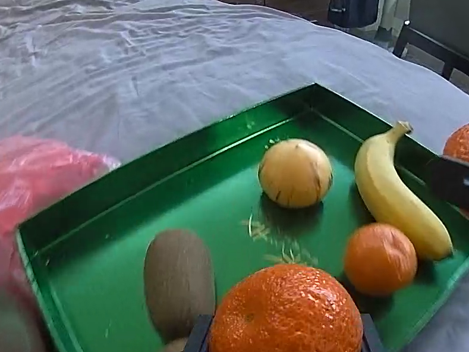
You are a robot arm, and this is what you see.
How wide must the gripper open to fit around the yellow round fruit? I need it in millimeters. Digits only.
52
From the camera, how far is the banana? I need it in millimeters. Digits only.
242
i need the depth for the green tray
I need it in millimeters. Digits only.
245
